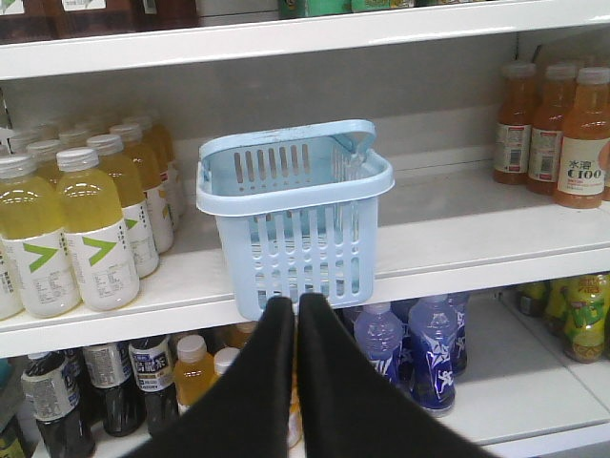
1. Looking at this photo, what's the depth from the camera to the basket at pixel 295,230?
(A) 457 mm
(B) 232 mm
A
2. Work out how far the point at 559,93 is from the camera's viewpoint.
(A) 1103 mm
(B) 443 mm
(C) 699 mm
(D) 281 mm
C
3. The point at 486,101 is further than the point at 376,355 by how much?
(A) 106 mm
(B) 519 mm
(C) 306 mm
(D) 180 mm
D
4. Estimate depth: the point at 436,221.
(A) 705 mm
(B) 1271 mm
A
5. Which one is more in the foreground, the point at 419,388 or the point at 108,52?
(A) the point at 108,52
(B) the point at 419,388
A
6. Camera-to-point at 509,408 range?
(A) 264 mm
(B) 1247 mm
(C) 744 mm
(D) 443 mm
C
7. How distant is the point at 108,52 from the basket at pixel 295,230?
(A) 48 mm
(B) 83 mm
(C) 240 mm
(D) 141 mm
C
